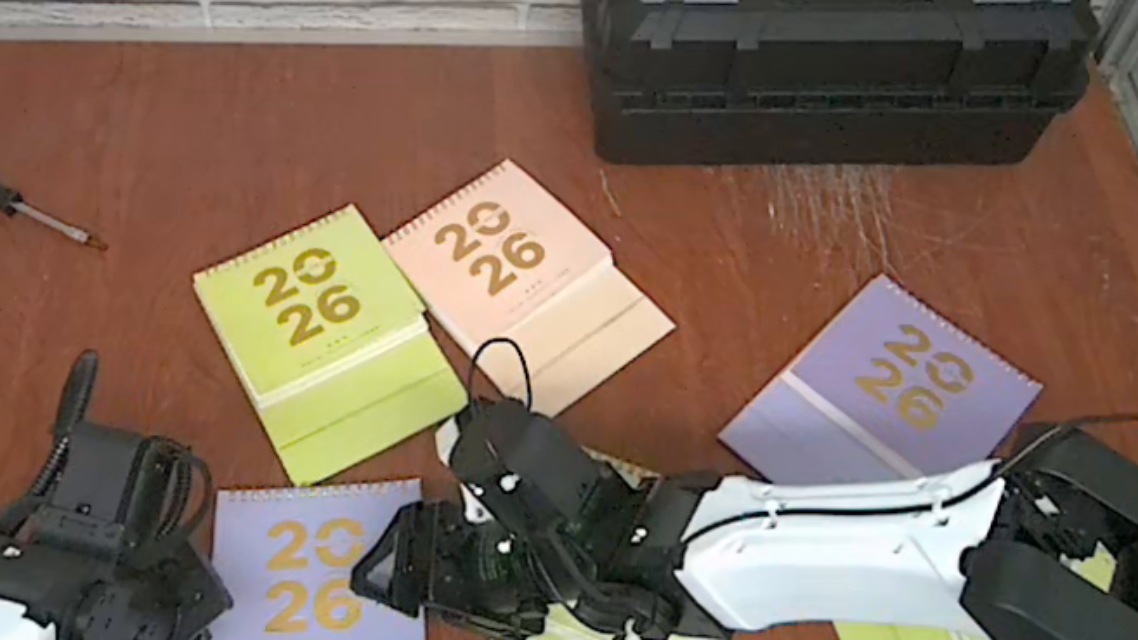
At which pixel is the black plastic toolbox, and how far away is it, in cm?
(724, 23), 101.4 cm
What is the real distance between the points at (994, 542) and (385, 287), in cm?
59.5
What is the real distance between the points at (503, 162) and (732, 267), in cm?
22.2
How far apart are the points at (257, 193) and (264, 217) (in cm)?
2.5
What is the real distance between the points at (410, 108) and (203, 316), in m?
0.29
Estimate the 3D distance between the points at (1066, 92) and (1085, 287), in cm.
16.6
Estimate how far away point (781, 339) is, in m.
1.03
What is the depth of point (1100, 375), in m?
1.01
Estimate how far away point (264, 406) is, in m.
0.98
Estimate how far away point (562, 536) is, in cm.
68.9
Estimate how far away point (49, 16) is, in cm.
125.8
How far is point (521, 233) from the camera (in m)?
1.07
